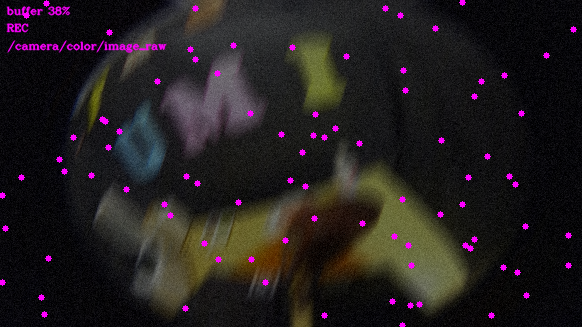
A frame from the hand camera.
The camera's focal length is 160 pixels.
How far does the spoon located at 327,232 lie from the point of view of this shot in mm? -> ~47 millimeters
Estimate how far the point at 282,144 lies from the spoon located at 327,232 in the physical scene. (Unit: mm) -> ~583 millimeters
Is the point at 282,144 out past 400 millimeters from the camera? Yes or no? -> yes
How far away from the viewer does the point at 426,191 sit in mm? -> ~625 millimeters
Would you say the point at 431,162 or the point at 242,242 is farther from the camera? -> the point at 431,162
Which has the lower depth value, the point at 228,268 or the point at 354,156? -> the point at 228,268
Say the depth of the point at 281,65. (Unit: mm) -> ~471 millimeters
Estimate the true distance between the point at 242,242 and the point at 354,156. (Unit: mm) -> ~634 millimeters
